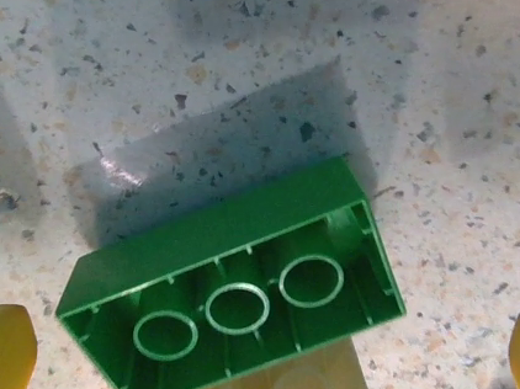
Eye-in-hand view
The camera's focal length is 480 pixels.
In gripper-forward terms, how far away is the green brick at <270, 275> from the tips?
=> Approximately 1.0 centimetres.
